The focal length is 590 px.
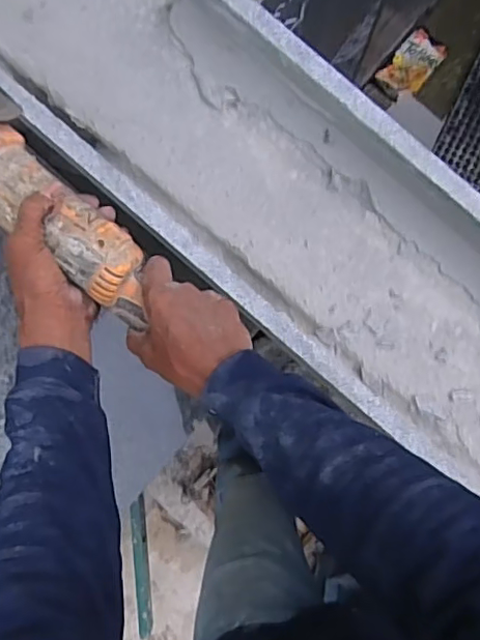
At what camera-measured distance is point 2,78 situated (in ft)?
1.720

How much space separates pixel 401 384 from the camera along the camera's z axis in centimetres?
57.0

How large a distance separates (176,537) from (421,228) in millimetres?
1340

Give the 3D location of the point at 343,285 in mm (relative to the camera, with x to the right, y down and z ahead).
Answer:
(102, -34, 573)

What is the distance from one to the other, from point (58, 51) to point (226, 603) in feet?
1.932

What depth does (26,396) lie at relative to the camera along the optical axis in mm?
447

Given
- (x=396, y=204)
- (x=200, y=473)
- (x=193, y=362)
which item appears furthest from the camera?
(x=200, y=473)

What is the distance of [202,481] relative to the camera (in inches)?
52.00

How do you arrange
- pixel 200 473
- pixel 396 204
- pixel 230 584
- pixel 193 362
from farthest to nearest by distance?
pixel 200 473 > pixel 230 584 > pixel 396 204 > pixel 193 362

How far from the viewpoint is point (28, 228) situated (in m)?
0.477

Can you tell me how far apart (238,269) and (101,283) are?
154 mm

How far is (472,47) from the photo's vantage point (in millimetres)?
1574

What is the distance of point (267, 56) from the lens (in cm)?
56.2

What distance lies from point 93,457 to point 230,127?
34.1 cm

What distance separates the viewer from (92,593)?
368mm

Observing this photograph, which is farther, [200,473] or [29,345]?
[200,473]

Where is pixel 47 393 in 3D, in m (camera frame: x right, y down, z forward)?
(-0.147, 0.056, 0.445)

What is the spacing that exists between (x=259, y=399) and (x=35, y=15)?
0.446m

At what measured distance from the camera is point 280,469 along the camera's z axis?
42.5 cm

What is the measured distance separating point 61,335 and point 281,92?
309 millimetres

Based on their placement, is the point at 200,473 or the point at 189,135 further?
the point at 200,473

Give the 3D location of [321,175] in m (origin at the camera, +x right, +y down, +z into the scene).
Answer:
(0.080, -0.141, 0.573)

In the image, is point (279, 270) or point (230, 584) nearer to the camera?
point (279, 270)
